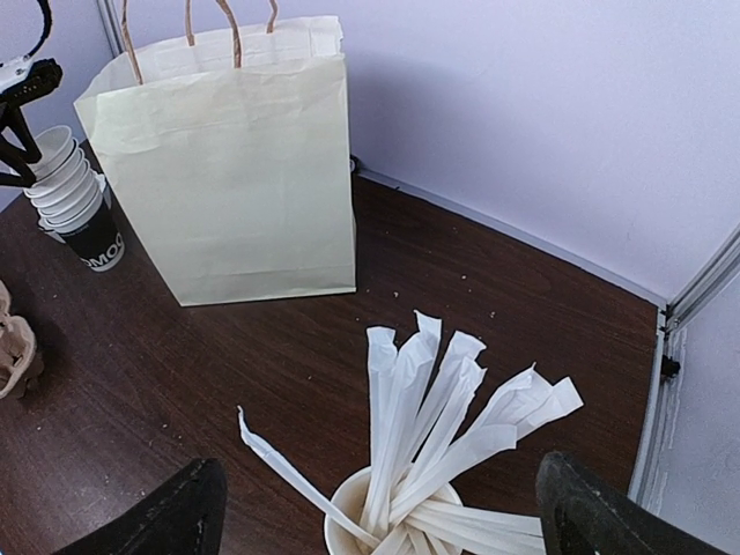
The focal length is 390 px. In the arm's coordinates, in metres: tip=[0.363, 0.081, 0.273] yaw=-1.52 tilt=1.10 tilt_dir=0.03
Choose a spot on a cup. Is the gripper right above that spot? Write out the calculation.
Cup: pixel (350, 494)
Spot straight below the gripper: (371, 521)
Error right in the image ≈ -0.014 m
Error up in the image ≈ 0.018 m
Image right, in the arm's axes = (cos(yaw), sin(yaw)) = (cos(-1.52), sin(-1.52)) = (0.051, -0.999)
Image up, in the arm's axes = (-sin(yaw), cos(yaw)) = (0.999, 0.051)
Move = error right × image right + error up × image up = -0.014 × (0.051, -0.999) + 0.018 × (0.999, 0.051) = (0.017, 0.015) m
Goal = tip + move = (0.363, 0.081) + (0.017, 0.015) = (0.380, 0.096) m
Length of the move = √(0.017² + 0.015²) = 0.023 m
Lined up (within 0.02 m)? 0.023 ≥ 0.02, so no
